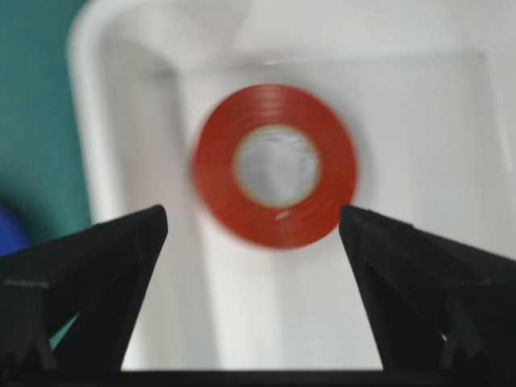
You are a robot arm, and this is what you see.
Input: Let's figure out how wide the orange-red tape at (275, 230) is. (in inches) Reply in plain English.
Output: The real-world width of the orange-red tape at (275, 230) is close to 2.9 in.
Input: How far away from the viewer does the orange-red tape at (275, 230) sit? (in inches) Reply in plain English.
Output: The distance from the camera to the orange-red tape at (275, 230) is 8.9 in.
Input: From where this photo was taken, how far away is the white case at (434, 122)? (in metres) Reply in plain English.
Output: Relative to the camera, the white case at (434, 122) sits at a depth of 0.259 m.
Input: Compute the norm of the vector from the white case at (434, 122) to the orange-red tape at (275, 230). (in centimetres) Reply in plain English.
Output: The white case at (434, 122) and the orange-red tape at (275, 230) sit about 10.1 cm from each other.
